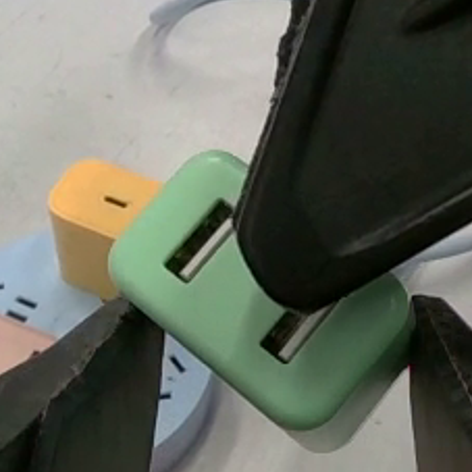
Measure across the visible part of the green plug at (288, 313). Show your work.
Actual size ≈ 4.4 cm
Edges: (149, 202), (385, 390)
Size in the image = √((385 - 149)² + (390 - 202)²) = 302 px
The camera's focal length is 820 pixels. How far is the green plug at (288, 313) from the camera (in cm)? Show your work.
Distance from the camera = focal length × actual size / size in the image = 820 × 4.4 / 302 = 11.9 cm
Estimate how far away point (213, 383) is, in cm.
29.4
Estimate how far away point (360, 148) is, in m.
0.094
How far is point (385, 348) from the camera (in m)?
0.114
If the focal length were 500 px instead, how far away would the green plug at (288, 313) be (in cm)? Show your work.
Distance from the camera = focal length × actual size / size in the image = 500 × 4.4 / 302 = 7.3 cm
